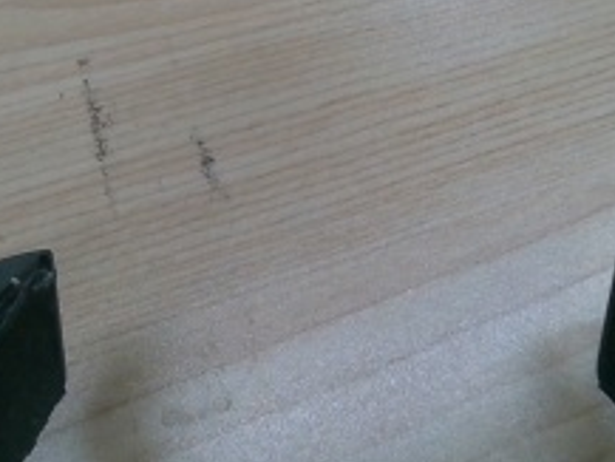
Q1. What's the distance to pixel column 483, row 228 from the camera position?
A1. 12.1 cm

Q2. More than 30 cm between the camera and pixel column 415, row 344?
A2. no

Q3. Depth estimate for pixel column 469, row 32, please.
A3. 14.3 cm

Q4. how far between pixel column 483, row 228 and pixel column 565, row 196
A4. 1.8 cm

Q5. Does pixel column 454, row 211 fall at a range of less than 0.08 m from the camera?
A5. no

